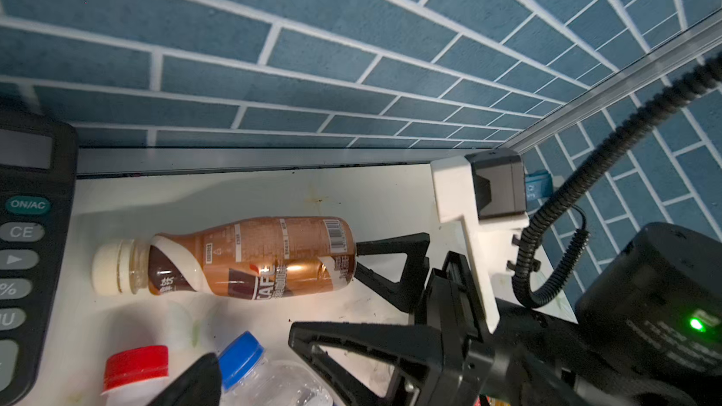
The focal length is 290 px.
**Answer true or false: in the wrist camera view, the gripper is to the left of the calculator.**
false

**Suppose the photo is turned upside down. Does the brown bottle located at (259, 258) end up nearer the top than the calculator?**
yes

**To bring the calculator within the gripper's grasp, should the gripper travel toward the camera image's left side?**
yes

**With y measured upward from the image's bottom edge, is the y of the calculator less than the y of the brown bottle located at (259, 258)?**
no

